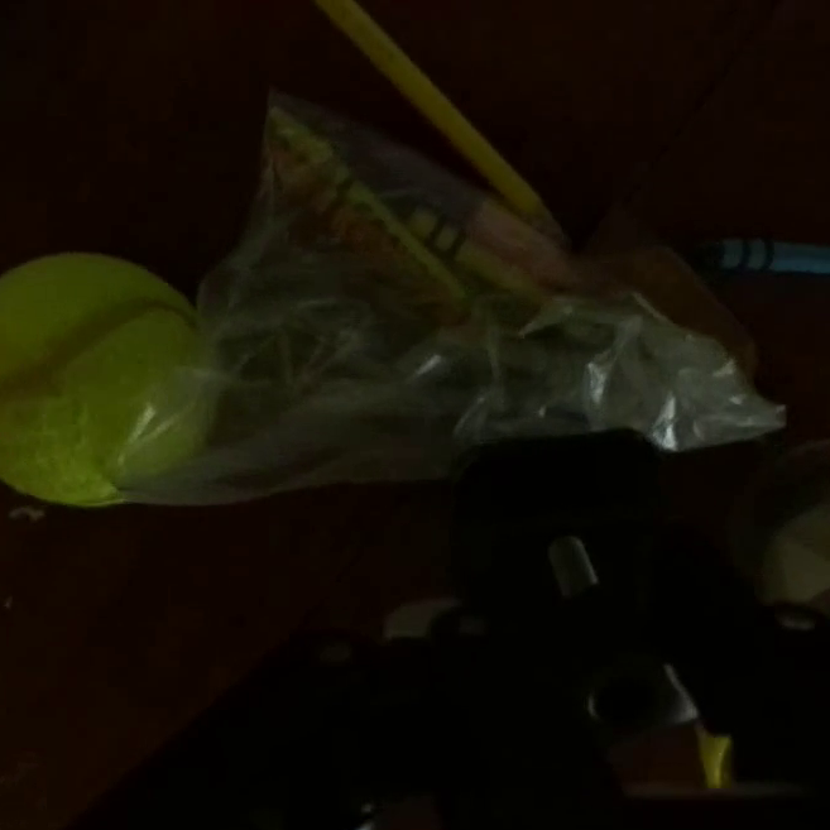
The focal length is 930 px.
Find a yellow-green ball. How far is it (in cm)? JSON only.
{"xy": [70, 380], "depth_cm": 21.4}
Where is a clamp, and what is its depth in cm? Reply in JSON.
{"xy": [562, 485], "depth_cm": 19.6}
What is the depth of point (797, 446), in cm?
28.1
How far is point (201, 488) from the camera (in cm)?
22.1
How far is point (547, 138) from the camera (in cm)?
25.1
